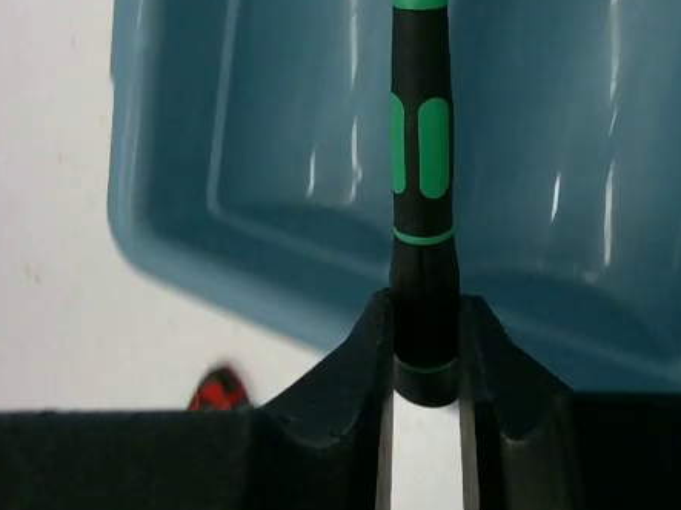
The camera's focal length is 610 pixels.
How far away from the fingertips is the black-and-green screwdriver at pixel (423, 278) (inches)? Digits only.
0.9
